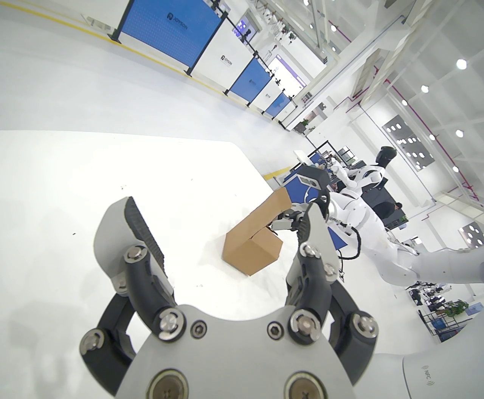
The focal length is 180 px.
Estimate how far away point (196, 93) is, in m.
2.940
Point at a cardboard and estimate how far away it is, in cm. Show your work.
Position in the image: (251, 247)
Endpoints: (247, 216), (279, 252)
Size in the image = √((279 − 247)² + (252 − 216)²) = 48 px
Real size ≈ 10.1 cm
Distance = focal length × real size ÷ size in the image = 180 × 10.1 ÷ 48 = 37.9 cm
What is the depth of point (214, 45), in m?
3.067
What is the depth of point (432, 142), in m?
5.024
